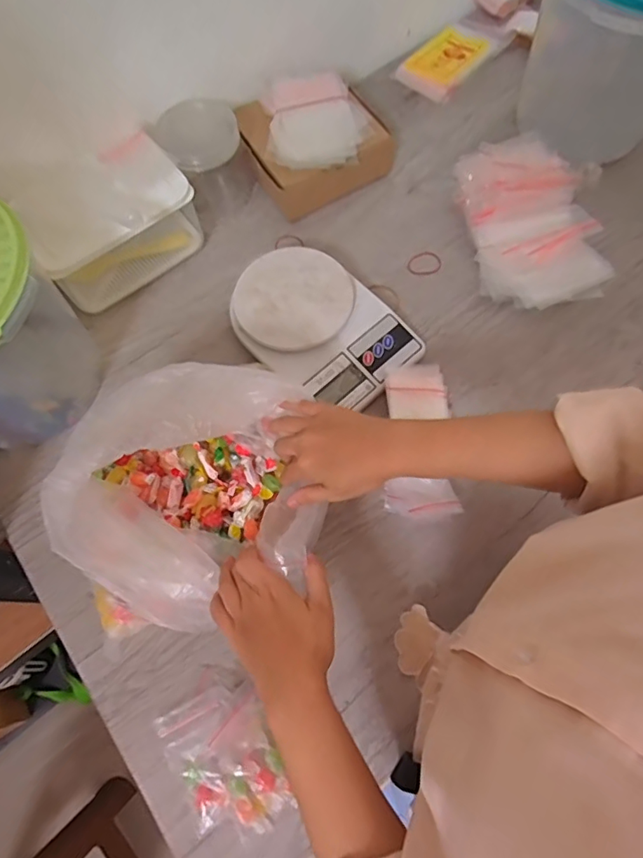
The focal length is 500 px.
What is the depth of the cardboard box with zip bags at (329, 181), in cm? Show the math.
Edge pixels: (259, 180), (381, 119)
True size ≈ 17.2 cm
Size in pixels = √((381 − 259)² + (180 − 119)²) = 136 px
Distance from the camera = focal length × true size / size in pixels = 500 × 17.2 / 136 = 63.2 cm
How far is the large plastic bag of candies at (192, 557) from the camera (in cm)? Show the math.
Edge pixels: (40, 507), (327, 507)
True size ≈ 25.1 cm
Size in pixels = 327 − 40 = 287 px
Distance from the camera = focal length × true size / size in pixels = 500 × 25.1 / 287 = 43.7 cm
